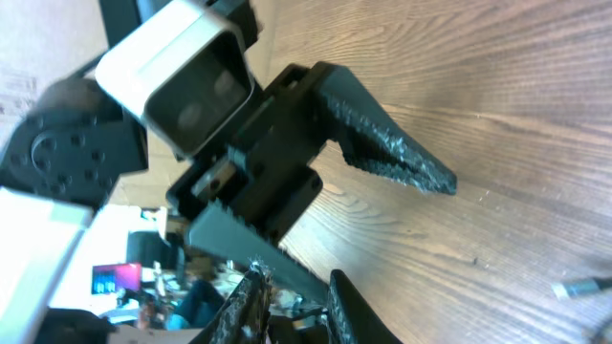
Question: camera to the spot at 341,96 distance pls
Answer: About 14.8 cm.

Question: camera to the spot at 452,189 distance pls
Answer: About 13.7 cm.

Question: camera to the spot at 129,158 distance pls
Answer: About 19.2 cm.

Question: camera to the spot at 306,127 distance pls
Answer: About 16.8 cm.

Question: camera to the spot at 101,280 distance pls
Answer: About 241.0 cm.

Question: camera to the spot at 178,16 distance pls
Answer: About 10.4 cm.

